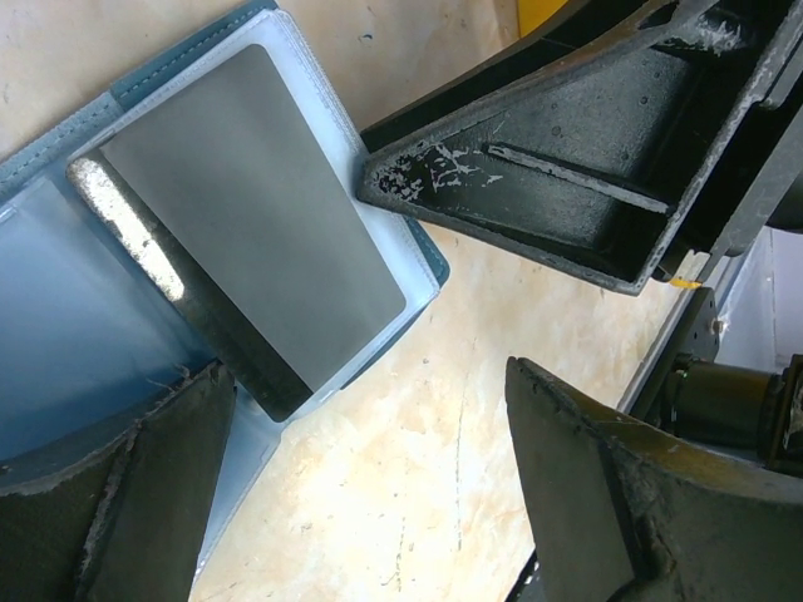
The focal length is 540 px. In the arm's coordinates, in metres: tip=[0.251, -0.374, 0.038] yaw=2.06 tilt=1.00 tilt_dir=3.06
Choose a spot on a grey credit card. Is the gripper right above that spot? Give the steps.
Grey credit card: pixel (217, 159)
Going straight down, the gripper lands at: (329, 362)
Offset right in the picture ~ -0.037 m
Offset up in the picture ~ 0.055 m
Picture right, in the arm's axes = (cos(yaw), sin(yaw)) = (cos(2.06), sin(2.06)) = (-0.470, 0.883)
Picture up, in the arm's axes = (-sin(yaw), cos(yaw)) = (-0.883, -0.470)
Move = offset right * picture right + offset up * picture up = -0.037 * (-0.470, 0.883) + 0.055 * (-0.883, -0.470) = (-0.031, -0.059) m
Goal = tip + move = (0.251, -0.374) + (-0.031, -0.059) = (0.220, -0.433) m
Length of the move = sqrt((-0.031)**2 + (-0.059)**2) = 0.067 m
Lined up (within 0.02 m)? 0.067 >= 0.02, so no
